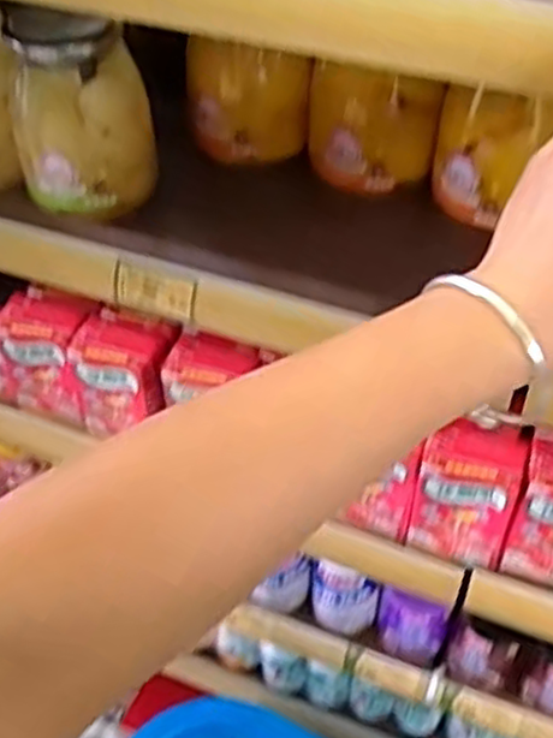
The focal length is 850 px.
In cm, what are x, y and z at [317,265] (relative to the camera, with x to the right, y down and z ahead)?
(3.6, -9.0, 73.2)

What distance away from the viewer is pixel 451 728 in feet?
2.981

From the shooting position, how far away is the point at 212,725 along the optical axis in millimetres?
808

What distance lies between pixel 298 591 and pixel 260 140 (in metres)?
0.417

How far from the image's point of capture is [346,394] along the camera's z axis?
0.287 metres

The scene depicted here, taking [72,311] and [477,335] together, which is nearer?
[477,335]

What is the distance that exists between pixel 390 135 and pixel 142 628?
0.428 m

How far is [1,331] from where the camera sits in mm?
659

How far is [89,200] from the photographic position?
2.001 ft

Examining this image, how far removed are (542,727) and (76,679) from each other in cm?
62.1

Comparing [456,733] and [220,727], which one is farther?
[456,733]

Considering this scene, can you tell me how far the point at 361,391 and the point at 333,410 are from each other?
0.45 inches

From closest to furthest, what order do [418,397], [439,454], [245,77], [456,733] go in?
[418,397], [439,454], [245,77], [456,733]

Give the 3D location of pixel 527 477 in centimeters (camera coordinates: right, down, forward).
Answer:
(16.3, 7.0, 55.3)

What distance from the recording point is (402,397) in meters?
0.293

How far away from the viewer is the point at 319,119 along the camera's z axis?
2.023 feet

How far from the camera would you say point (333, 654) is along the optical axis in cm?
83.2

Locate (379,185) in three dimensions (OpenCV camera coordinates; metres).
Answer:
(0.076, -0.135, 0.621)

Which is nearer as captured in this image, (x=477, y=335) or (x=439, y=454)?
(x=477, y=335)

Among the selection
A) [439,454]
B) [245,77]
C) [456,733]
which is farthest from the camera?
[456,733]

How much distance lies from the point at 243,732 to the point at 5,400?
389 mm

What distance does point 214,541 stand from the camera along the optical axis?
0.948 ft

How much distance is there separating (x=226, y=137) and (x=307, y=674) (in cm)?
58.1
